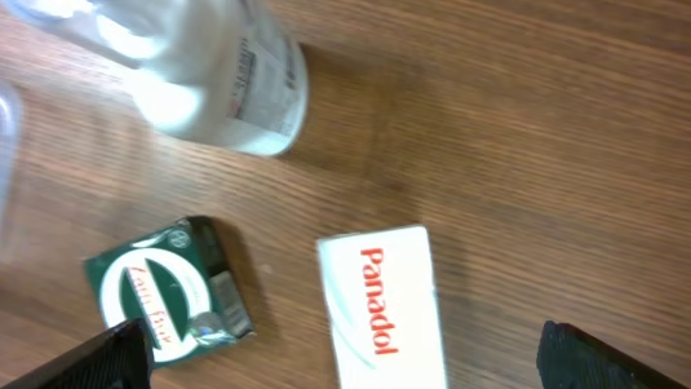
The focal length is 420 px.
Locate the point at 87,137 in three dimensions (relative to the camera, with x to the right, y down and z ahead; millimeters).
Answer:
(-149, -33, 244)

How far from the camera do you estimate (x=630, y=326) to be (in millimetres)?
196

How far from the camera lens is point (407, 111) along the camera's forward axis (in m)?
0.21

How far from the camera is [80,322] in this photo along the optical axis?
24.5cm

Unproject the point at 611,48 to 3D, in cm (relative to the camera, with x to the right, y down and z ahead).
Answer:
(12.9, -7.1, 19.7)

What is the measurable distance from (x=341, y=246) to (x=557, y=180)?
11.0cm

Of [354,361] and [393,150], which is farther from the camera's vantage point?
[393,150]

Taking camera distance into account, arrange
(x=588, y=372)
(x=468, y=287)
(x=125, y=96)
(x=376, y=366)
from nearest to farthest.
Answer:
(x=588, y=372), (x=376, y=366), (x=468, y=287), (x=125, y=96)

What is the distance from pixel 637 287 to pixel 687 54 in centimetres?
11.3

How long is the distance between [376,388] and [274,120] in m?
0.13

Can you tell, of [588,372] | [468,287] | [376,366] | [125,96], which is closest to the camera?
[588,372]

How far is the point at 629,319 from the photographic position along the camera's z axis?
19.6 centimetres

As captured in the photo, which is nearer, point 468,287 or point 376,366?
point 376,366

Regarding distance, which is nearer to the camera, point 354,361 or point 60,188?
point 354,361

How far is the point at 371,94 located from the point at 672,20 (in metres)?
0.15

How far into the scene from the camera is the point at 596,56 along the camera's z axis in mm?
198

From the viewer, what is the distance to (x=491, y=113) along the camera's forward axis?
0.21 m

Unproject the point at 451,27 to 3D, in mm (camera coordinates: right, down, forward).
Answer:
(54, -85, 210)

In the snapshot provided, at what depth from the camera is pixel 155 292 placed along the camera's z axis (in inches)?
8.10

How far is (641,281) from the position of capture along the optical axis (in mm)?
195

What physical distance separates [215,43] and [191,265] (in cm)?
11.8

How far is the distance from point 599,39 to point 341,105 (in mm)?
131

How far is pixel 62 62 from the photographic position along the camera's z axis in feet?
0.81
